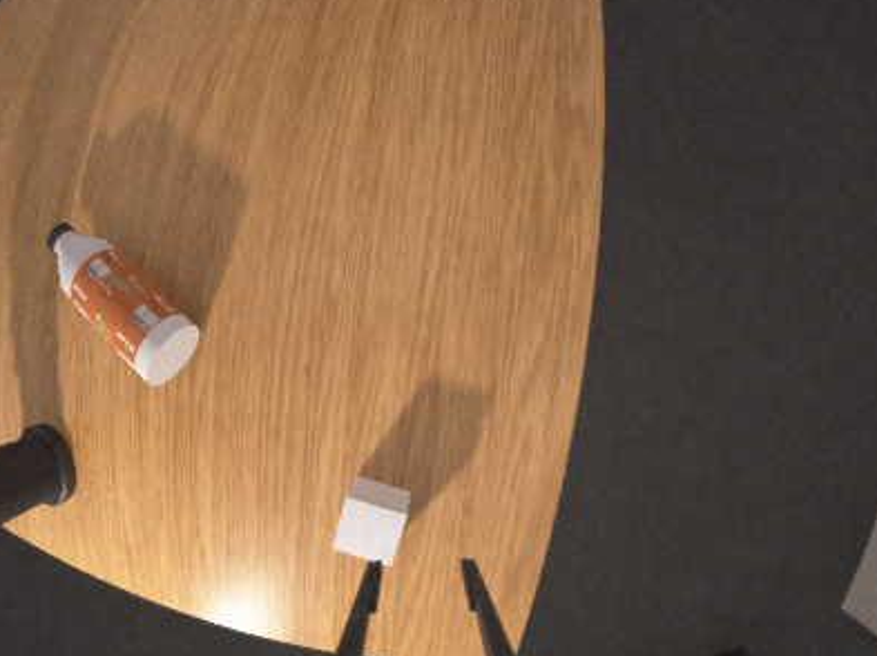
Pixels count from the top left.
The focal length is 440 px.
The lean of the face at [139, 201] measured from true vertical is 90 degrees.
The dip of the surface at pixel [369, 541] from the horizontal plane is 0 degrees.
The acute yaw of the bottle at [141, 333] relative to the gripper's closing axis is 38 degrees.
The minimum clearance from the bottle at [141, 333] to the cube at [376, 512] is 17.2 cm.
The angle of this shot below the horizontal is 89 degrees.
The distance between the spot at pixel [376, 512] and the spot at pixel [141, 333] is 21.5 cm.
